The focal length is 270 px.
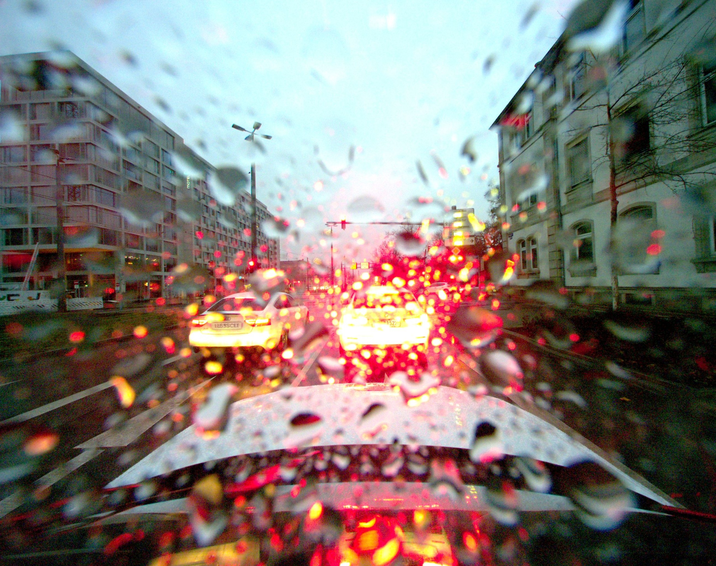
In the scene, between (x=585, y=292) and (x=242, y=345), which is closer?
(x=242, y=345)

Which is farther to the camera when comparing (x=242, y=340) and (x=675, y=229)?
(x=675, y=229)

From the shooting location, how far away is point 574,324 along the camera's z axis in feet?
19.8

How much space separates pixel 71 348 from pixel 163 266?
57.9 m

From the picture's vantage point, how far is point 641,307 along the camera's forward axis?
31.0 feet

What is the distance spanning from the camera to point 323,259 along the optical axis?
1927 inches

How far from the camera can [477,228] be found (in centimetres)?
1585

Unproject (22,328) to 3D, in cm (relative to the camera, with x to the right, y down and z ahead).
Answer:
(-1506, 206, 1185)

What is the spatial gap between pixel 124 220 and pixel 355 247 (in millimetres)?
45209

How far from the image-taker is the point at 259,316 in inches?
209

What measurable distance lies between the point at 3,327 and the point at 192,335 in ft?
50.3

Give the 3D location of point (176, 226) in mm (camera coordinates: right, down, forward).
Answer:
(-39983, -11614, 57499)

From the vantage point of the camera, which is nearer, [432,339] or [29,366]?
[432,339]

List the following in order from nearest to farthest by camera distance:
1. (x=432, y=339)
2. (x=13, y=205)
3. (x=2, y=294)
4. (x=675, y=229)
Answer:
(x=432, y=339) < (x=675, y=229) < (x=2, y=294) < (x=13, y=205)

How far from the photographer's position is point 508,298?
17856 millimetres

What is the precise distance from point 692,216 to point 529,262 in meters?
7.88

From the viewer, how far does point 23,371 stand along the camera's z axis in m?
5.33

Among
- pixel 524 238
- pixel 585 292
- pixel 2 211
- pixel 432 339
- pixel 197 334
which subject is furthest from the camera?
pixel 2 211

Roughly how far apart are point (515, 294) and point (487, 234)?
4.57m

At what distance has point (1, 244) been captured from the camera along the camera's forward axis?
4453cm

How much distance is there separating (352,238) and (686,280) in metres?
63.0

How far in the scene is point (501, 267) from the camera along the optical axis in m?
15.6

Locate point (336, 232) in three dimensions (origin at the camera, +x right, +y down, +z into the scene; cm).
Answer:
(-675, -1236, 6836)
